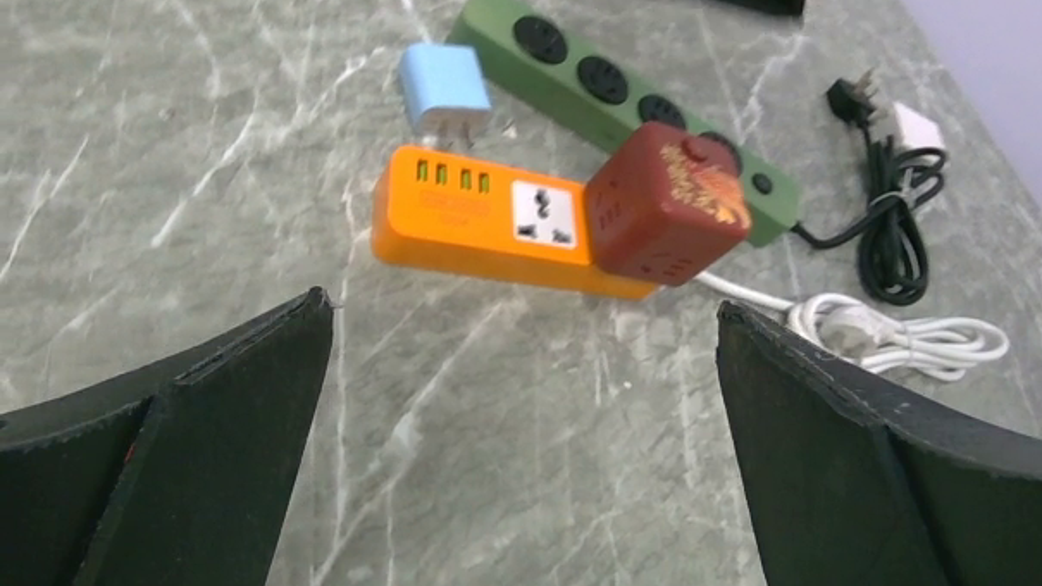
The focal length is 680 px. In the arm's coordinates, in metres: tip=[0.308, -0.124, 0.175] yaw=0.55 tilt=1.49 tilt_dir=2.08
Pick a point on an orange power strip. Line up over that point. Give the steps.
Orange power strip: at (453, 212)
Where the gripper would land: (354, 480)
Gap right in the image ≈ 0.018 m
Gap up in the image ≈ 0.116 m
Image right, in the arm's axes = (cos(yaw), sin(yaw)) = (cos(0.55), sin(0.55)) = (0.853, 0.523)
Image up, in the arm's axes = (-sin(yaw), cos(yaw)) = (-0.523, 0.853)
Move = gap right × image right + gap up × image up = 0.018 × (0.853, 0.523) + 0.116 × (-0.523, 0.853) = (-0.045, 0.108) m
New position = tip + move = (0.308, -0.124) + (-0.045, 0.108) = (0.263, -0.016) m
Length of the move = √((-0.045)² + 0.108²) = 0.117 m
Lined up to begin with (within 0.02 m)? 0.117 ≥ 0.02, so no
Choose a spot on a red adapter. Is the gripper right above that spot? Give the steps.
Red adapter: at (667, 212)
Where the gripper would land: (354, 480)
Gap right in the image ≈ 0.097 m
Gap up in the image ≈ 0.105 m
Image right, in the arm's axes = (cos(yaw), sin(yaw)) = (cos(0.55), sin(0.55)) = (0.853, 0.523)
Image up, in the arm's axes = (-sin(yaw), cos(yaw)) = (-0.523, 0.853)
Move = gap right × image right + gap up × image up = 0.097 × (0.853, 0.523) + 0.105 × (-0.523, 0.853) = (0.028, 0.140) m
New position = tip + move = (0.308, -0.124) + (0.028, 0.140) = (0.336, 0.016) m
Length of the move = √(0.028² + 0.140²) = 0.143 m
Lined up (within 0.02 m)? 0.143 ≥ 0.02, so no
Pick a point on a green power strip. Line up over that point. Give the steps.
Green power strip: at (541, 64)
Where the gripper would land: (354, 480)
Gap right in the image ≈ 0.059 m
Gap up in the image ≈ 0.236 m
Image right, in the arm's axes = (cos(yaw), sin(yaw)) = (cos(0.55), sin(0.55)) = (0.853, 0.523)
Image up, in the arm's axes = (-sin(yaw), cos(yaw)) = (-0.523, 0.853)
Move = gap right × image right + gap up × image up = 0.059 × (0.853, 0.523) + 0.236 × (-0.523, 0.853) = (-0.073, 0.232) m
New position = tip + move = (0.308, -0.124) + (-0.073, 0.232) = (0.235, 0.108) m
Length of the move = √((-0.073)² + 0.232²) = 0.243 m
Lined up to begin with (within 0.02 m)? 0.243 ≥ 0.02, so no
